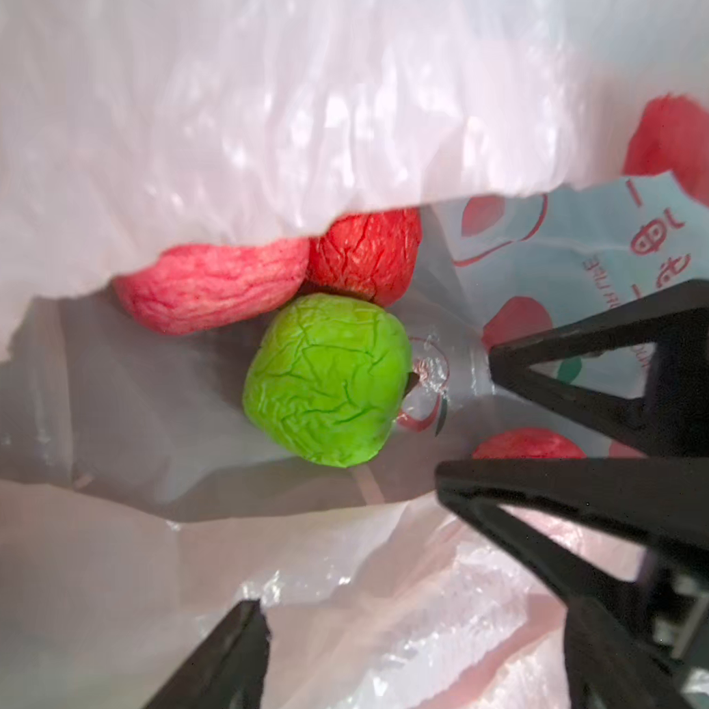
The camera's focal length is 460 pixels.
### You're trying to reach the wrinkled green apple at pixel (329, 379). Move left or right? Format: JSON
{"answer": "left"}

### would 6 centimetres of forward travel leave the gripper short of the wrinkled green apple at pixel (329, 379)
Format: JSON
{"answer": true}

